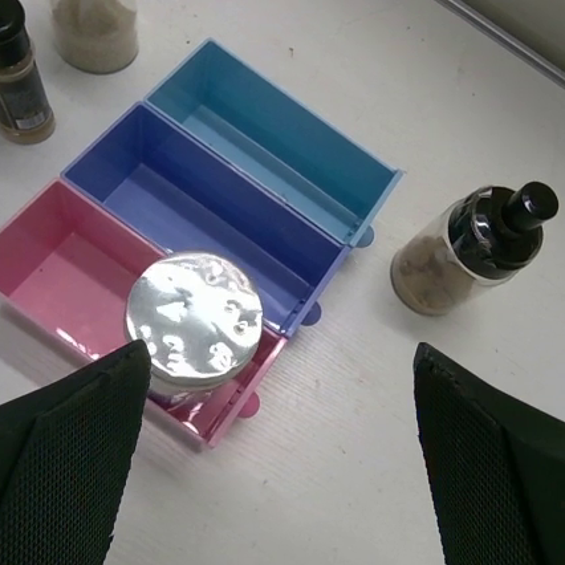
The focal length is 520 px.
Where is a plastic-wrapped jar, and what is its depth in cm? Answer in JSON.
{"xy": [93, 3], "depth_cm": 35.0}
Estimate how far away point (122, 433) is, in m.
0.13
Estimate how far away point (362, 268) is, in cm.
41.8
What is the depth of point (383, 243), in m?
0.43
